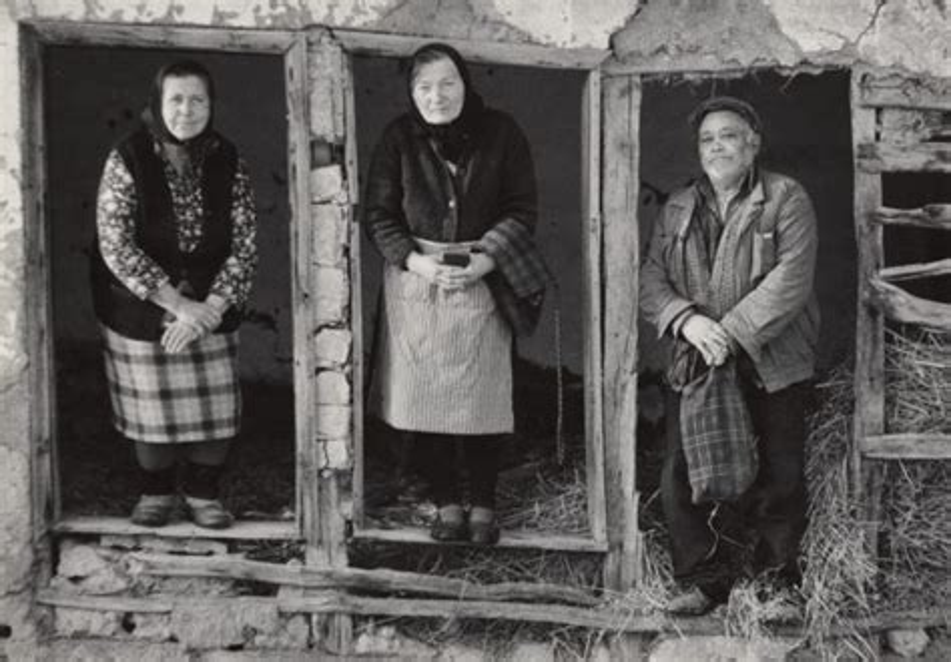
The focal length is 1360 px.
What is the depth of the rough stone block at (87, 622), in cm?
554.7
